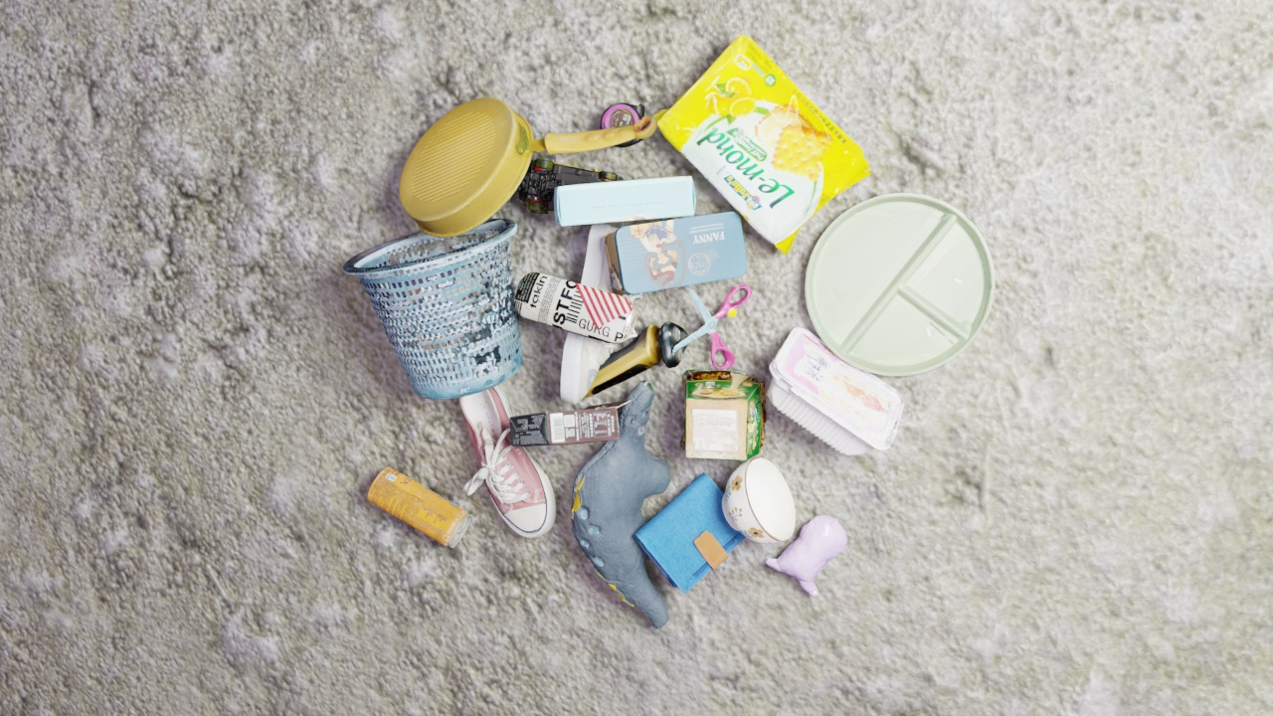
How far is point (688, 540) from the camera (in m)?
1.204
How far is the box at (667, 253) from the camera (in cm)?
115.4
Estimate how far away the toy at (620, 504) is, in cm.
124.6
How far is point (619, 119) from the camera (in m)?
1.166
